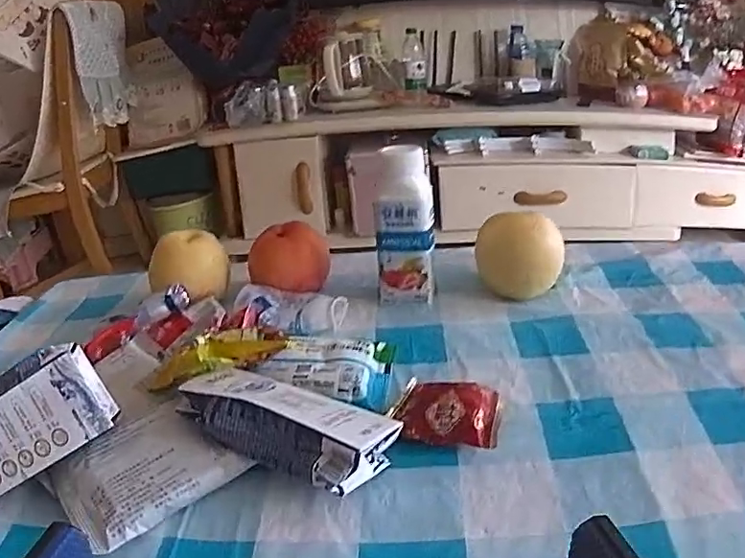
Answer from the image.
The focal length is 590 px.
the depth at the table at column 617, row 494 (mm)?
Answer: 302 millimetres
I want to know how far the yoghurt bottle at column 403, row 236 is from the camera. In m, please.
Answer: 0.491 metres
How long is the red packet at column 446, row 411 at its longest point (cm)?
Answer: 6.6 centimetres
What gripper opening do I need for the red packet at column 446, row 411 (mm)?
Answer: 42 millimetres
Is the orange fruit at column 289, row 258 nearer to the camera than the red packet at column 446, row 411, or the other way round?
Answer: the red packet
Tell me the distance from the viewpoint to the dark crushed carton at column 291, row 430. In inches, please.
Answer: 12.7 inches
